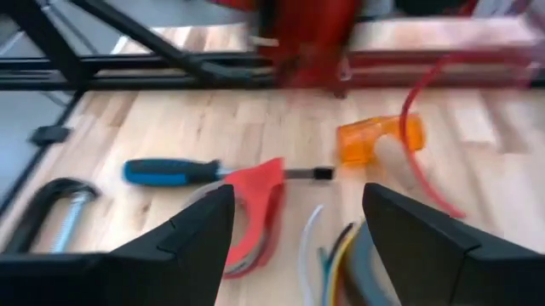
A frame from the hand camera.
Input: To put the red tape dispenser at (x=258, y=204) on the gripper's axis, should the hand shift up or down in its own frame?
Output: down
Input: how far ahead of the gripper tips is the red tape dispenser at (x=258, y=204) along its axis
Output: 13.7cm
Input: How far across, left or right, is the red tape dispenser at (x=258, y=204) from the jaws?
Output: 2.4cm left
